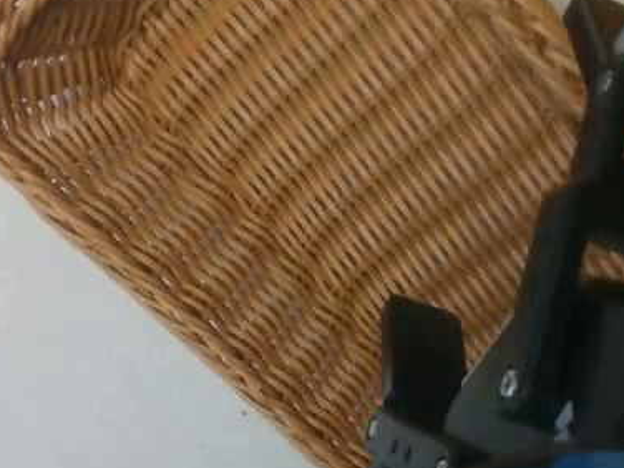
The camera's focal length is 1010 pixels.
<question>the spot at (x=52, y=443) or the spot at (x=299, y=45) nearer to camera</question>
<answer>the spot at (x=299, y=45)</answer>
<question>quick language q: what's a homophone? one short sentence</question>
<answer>A homophone is a word that sounds the same as another but has a different meaning, like "pair" and "pear".</answer>
<question>In terms of depth, which comes first from the camera: the spot at (x=165, y=355) or the wicker basket at (x=82, y=145)?</question>
<answer>the wicker basket at (x=82, y=145)</answer>
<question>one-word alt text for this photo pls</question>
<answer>Basket</answer>
<question>I want to know how far the spot at (x=450, y=269) is from the camera.</question>
<answer>414 mm</answer>
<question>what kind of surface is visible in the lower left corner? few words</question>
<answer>Plain, pale, smooth surface</answer>
<question>Give me the range from the camera to the spot at (x=68, y=48).</question>
<answer>398 mm</answer>
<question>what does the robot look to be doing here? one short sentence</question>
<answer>The gripper is positioned over an empty-looking woven container, maybe to place something in it or pick something up, but the exact task isn't clear.</answer>
